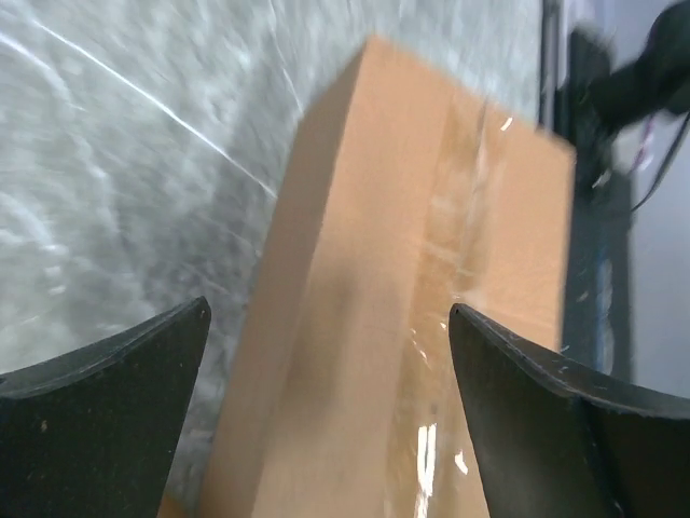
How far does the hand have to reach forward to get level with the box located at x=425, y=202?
82 millimetres
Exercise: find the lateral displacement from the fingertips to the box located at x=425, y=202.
47 millimetres right
